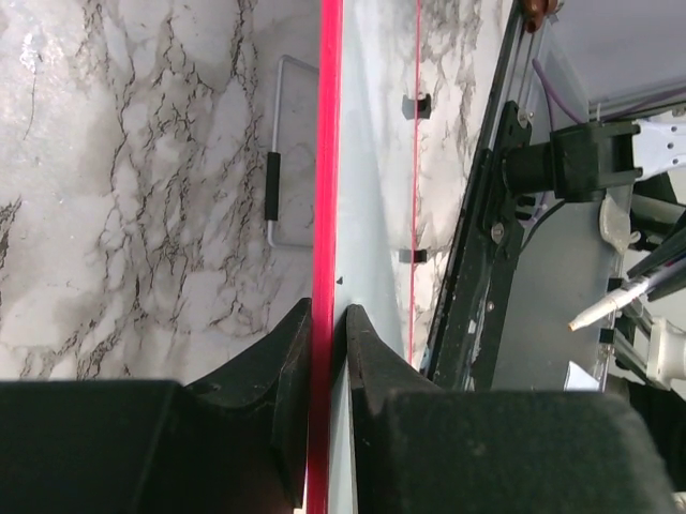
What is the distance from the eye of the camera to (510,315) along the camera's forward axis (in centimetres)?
58.6

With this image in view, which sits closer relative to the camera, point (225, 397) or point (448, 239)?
point (225, 397)

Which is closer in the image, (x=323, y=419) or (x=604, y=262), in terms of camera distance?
(x=323, y=419)

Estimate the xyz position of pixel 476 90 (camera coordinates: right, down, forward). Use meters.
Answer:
(0.166, -0.218, 0.530)

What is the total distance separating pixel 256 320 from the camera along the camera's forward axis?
32.1 centimetres

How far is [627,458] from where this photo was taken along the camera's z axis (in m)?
0.031

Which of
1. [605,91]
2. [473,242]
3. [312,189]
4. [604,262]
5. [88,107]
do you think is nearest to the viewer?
[88,107]

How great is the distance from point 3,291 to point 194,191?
121mm

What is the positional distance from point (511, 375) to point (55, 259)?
55.6cm

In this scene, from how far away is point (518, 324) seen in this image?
60.0 cm

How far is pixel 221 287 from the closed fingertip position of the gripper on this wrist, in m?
0.174

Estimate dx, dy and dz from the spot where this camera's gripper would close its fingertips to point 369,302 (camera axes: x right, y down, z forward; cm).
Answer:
(1.6, -0.2, 2.4)

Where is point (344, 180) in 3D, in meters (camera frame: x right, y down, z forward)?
(0.000, -0.027, 0.139)

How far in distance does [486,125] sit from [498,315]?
0.825 feet

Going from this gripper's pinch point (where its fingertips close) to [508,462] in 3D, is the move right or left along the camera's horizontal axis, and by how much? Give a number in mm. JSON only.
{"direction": "right", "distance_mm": 18}

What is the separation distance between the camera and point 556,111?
688 mm

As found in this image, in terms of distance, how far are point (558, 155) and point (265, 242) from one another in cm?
36.0

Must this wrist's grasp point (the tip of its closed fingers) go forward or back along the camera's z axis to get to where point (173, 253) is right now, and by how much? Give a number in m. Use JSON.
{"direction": "forward", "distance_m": 0.130}

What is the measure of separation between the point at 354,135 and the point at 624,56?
0.778 m

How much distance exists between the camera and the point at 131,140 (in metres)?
0.260

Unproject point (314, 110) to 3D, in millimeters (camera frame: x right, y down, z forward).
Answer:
(-26, -128, 355)

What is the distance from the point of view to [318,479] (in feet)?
0.365

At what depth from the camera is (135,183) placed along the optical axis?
262 mm

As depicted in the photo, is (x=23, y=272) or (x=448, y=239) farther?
(x=448, y=239)

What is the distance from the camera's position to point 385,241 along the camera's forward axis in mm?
209

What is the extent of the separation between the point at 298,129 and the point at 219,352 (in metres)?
0.188

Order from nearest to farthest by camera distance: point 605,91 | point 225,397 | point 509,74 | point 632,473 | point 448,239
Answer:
point 632,473 < point 225,397 < point 448,239 < point 509,74 < point 605,91
